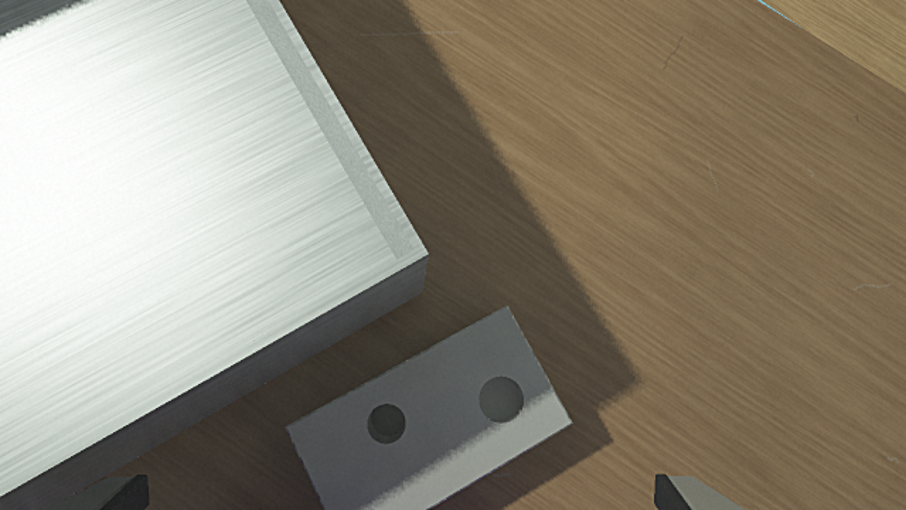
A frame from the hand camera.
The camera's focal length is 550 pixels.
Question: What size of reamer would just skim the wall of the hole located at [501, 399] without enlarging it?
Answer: around 0.01 metres

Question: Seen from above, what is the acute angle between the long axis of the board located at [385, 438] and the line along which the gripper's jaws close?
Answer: around 28 deg

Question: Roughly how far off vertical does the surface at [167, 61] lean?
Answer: around 90 deg

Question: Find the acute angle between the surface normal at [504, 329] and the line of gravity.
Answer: around 0 deg

